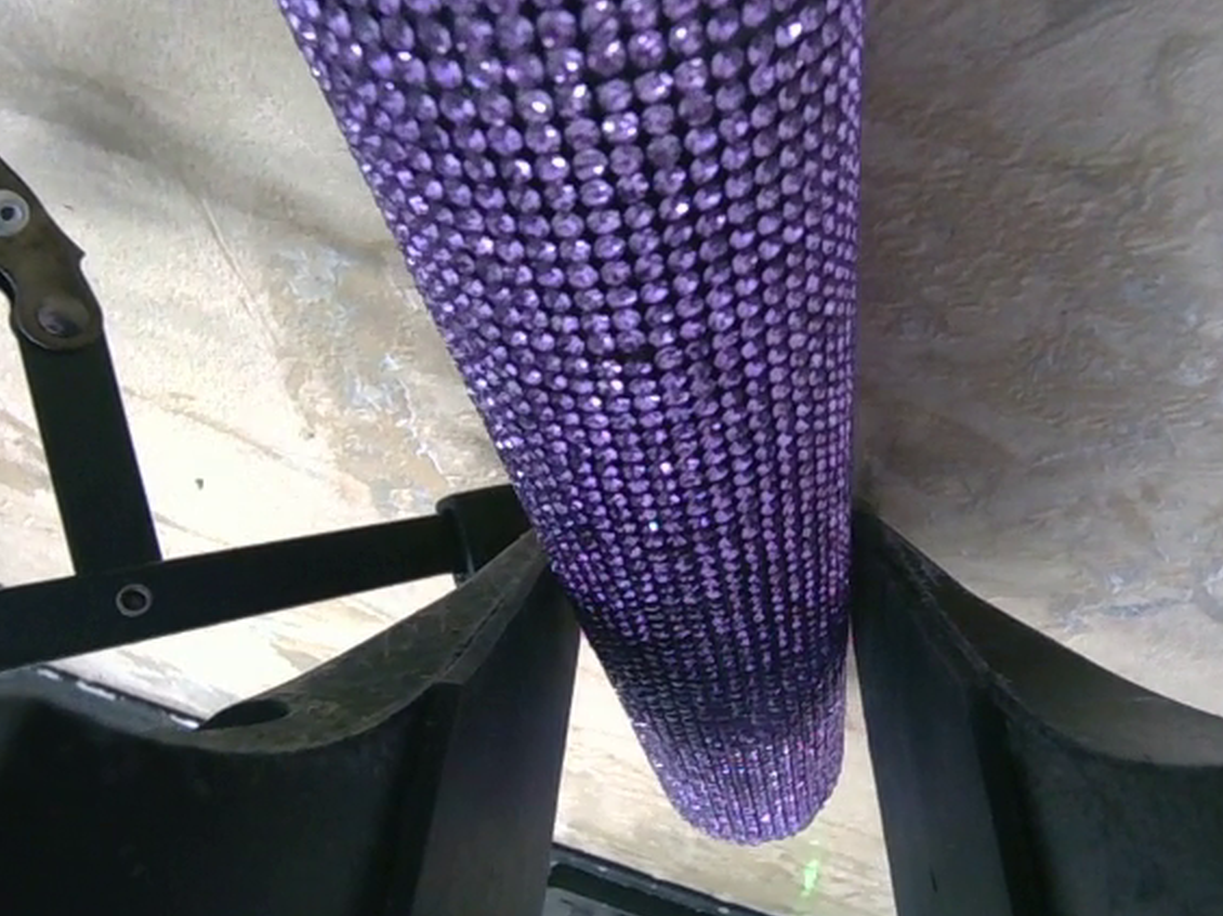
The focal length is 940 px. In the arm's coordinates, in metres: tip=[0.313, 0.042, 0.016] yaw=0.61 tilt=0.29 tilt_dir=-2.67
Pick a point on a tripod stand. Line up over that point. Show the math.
Tripod stand: at (70, 451)
Going straight down, the gripper lands at: (711, 586)
Offset right in the picture ≈ -0.081 m
Offset up in the picture ≈ 0.033 m
Picture right, in the arm's axes = (cos(yaw), sin(yaw)) = (cos(0.61), sin(0.61)) = (0.820, 0.573)
Picture up, in the arm's axes = (-sin(yaw), cos(yaw)) = (-0.573, 0.820)
Move = offset right * picture right + offset up * picture up = -0.081 * (0.820, 0.573) + 0.033 * (-0.573, 0.820) = (-0.085, -0.019) m
New position = tip + move = (0.313, 0.042) + (-0.085, -0.019) = (0.228, 0.023) m
Distance to move = sqrt((-0.085)^2 + (-0.019)^2) = 0.087 m
Lined up already (within 0.02 m)? 0.087 >= 0.02, so no
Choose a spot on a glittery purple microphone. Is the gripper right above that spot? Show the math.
Glittery purple microphone: at (654, 213)
Going straight down, the gripper lands at: (711, 586)
Offset right in the picture ≈ 0.005 m (measured in the arm's xy plane; from this camera angle, the point appears left of the landing spot)
Offset up in the picture ≈ 0.083 m
Picture right, in the arm's axes = (cos(yaw), sin(yaw)) = (cos(0.61), sin(0.61)) = (0.820, 0.573)
Picture up, in the arm's axes = (-sin(yaw), cos(yaw)) = (-0.573, 0.820)
Move = offset right * picture right + offset up * picture up = 0.005 * (0.820, 0.573) + 0.083 * (-0.573, 0.820) = (-0.043, 0.071) m
New position = tip + move = (0.313, 0.042) + (-0.043, 0.071) = (0.270, 0.113) m
Distance to move = sqrt((-0.043)^2 + 0.071^2) = 0.083 m
Lined up (within 0.02 m)? 0.083 >= 0.02, so no
